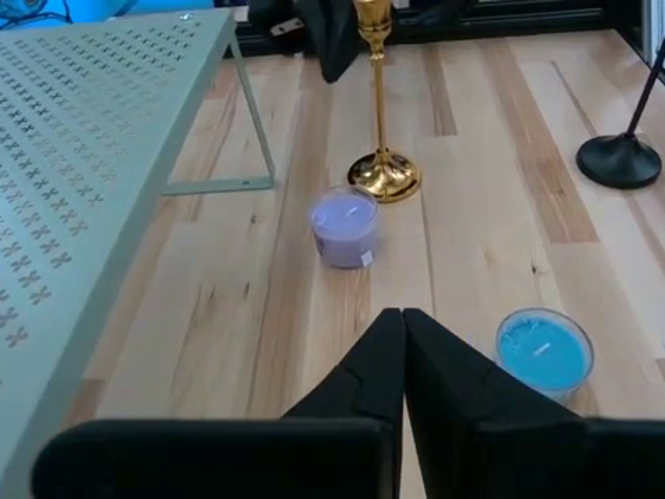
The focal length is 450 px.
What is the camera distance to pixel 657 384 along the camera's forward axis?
0.869 ft

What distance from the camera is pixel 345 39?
38.5 centimetres

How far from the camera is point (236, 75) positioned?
621 millimetres

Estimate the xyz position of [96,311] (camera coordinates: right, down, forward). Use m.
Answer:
(-0.082, 0.021, 0.161)

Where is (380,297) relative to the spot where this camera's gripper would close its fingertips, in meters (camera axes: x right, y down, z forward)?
(0.019, 0.016, 0.232)

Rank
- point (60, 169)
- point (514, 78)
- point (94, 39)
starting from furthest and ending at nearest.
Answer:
point (514, 78)
point (94, 39)
point (60, 169)

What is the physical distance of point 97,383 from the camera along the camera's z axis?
0.326 meters

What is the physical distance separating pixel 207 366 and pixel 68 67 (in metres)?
0.225

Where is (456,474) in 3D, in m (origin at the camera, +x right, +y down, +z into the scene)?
(0.018, 0.033, 0.064)

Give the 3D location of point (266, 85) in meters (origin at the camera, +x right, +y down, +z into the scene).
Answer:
(-0.084, -0.212, 0.588)

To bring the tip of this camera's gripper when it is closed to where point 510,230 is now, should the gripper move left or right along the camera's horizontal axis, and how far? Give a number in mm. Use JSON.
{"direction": "right", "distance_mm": 132}

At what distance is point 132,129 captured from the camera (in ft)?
0.815

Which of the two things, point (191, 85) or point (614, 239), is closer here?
point (191, 85)

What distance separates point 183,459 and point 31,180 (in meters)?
0.245

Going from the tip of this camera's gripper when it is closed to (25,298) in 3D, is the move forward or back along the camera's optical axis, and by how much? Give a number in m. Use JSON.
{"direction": "forward", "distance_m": 0.070}

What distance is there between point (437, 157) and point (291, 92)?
0.225m

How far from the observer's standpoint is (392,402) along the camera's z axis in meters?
0.062

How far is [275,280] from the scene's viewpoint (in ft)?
1.202

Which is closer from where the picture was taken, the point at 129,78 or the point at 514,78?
the point at 129,78

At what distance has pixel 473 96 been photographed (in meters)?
0.512

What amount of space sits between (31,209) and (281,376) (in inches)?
6.88

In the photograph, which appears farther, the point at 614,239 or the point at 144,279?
the point at 144,279

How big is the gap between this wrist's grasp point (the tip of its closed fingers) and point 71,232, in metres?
0.162

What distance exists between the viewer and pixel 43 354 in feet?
0.493

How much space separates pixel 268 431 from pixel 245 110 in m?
0.559

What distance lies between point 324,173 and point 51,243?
0.935 feet

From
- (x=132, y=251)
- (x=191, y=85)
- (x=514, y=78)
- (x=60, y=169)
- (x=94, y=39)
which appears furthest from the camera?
(x=514, y=78)
